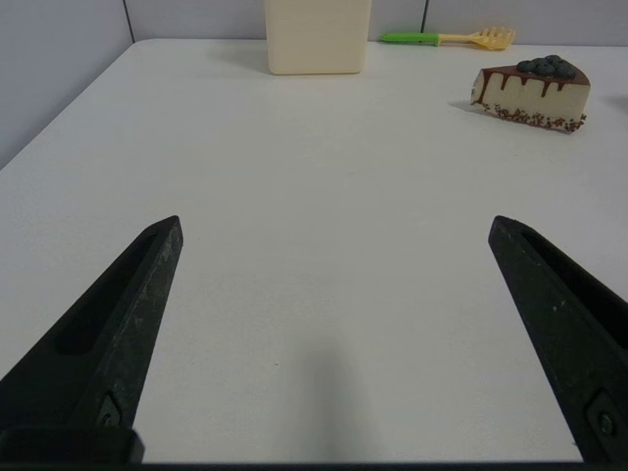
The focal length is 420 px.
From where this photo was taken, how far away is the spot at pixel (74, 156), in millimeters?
Along the camera's viewing axis, the spot at pixel (74, 156) is 338 millimeters out.

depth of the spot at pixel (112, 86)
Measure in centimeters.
From where the picture was taken, the spot at pixel (112, 86) is about 45.1 centimeters away.

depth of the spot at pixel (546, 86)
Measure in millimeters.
Along the camera's viewing axis, the spot at pixel (546, 86) is 373 millimeters out.

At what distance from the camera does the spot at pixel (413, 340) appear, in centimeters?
The spot at pixel (413, 340) has a depth from the camera of 21.2 centimeters.

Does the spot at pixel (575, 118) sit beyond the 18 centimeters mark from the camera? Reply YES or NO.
YES

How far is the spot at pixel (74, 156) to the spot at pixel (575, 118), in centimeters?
As the crow flies, the spot at pixel (74, 156) to the spot at pixel (575, 118) is 43.1 centimeters.

